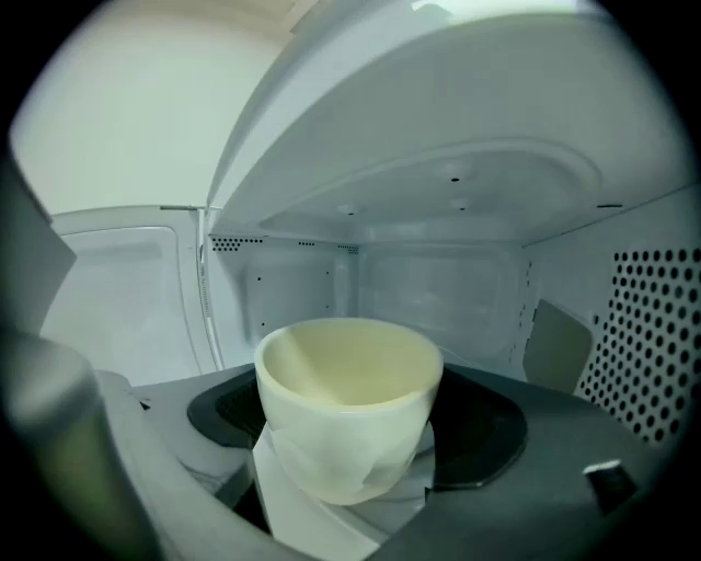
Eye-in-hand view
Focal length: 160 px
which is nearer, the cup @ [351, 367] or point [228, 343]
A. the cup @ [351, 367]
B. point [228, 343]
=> A
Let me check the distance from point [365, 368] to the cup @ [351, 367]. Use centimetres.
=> 1.0 centimetres.
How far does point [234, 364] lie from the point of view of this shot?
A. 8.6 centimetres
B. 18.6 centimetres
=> B
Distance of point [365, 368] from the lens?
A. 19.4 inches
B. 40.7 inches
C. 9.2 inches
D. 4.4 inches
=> D
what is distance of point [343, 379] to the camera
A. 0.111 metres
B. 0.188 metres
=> A
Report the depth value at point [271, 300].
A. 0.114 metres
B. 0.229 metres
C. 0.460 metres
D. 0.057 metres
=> B
